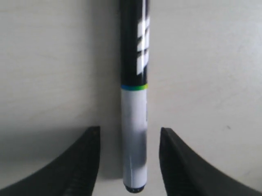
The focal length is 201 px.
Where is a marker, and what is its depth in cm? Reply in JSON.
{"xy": [134, 123], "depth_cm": 11.0}
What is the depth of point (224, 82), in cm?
13.1
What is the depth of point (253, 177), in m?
0.17
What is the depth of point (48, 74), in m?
0.11
